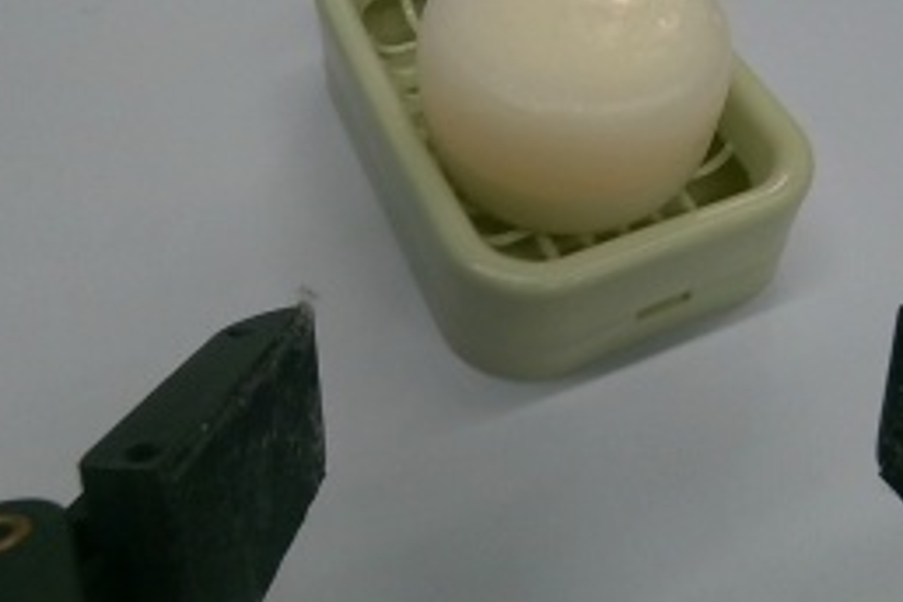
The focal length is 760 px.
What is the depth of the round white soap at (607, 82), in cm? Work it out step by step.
True span ≈ 6.1 cm
Edge pixels: (421, 82), (726, 82)
Span in the image = 726 - 421 = 305 px
Depth = focal length × true span / span in the image = 760 × 6.1 / 305 = 15.2 cm
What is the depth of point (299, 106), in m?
0.208
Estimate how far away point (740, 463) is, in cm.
15.6
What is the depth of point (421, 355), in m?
0.167
